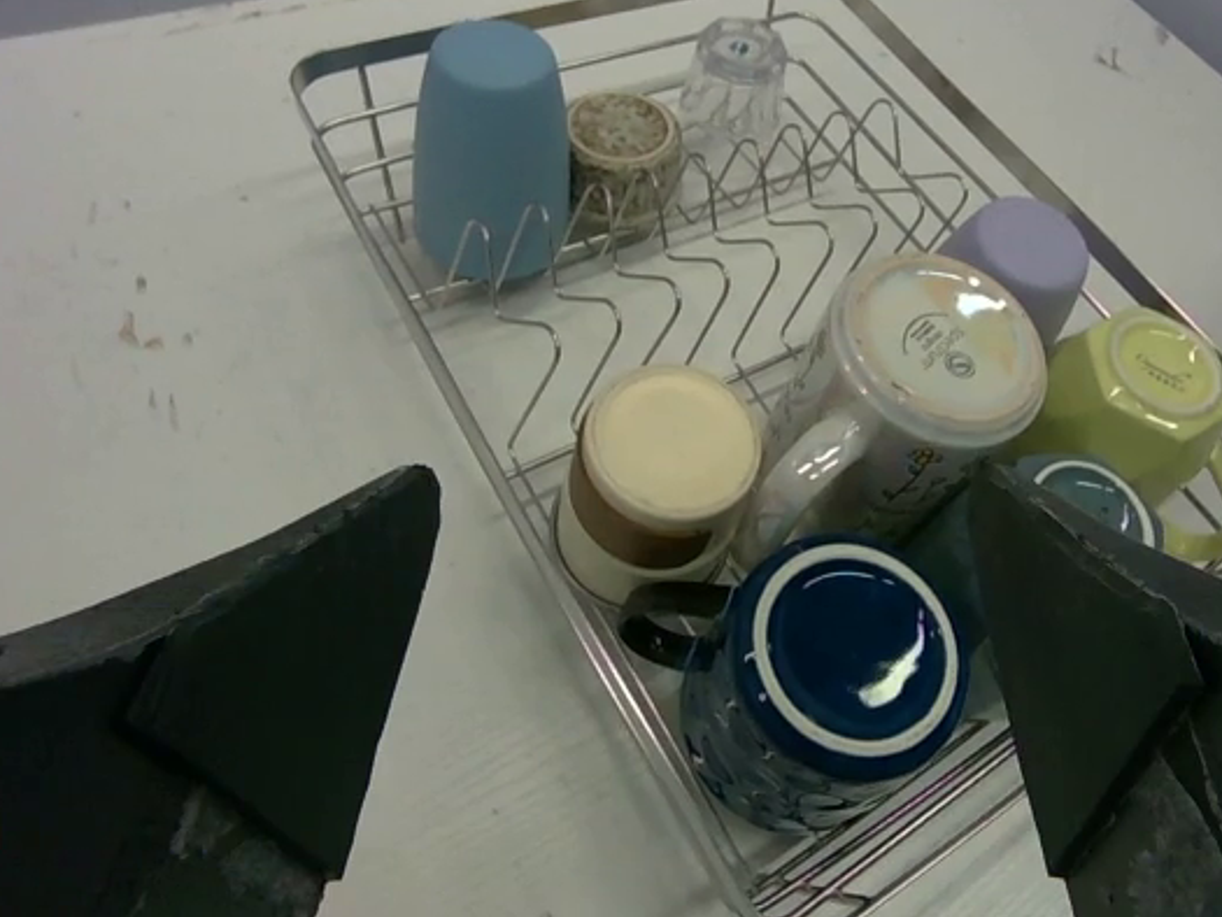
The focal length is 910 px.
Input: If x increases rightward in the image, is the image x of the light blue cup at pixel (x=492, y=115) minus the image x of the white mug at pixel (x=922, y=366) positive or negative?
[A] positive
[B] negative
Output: [B] negative
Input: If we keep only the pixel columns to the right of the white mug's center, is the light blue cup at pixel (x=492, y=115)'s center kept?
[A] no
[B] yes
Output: [A] no
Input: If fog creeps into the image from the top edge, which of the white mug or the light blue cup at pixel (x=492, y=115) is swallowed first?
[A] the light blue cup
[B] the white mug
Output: [A] the light blue cup
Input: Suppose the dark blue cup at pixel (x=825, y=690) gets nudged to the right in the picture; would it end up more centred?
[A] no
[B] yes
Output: [A] no
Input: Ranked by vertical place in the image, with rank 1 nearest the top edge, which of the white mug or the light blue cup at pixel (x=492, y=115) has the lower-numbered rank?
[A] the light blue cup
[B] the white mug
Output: [A] the light blue cup
